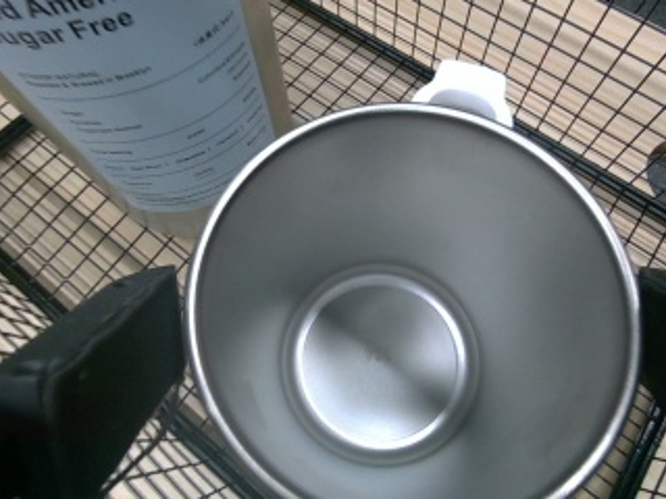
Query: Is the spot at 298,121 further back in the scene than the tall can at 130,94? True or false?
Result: true
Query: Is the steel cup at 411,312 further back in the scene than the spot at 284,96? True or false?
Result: false
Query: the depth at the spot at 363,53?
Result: ~25.0 cm
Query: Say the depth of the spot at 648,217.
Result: ~20.5 cm
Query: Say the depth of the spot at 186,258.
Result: ~21.2 cm
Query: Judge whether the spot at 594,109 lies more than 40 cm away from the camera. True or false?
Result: false
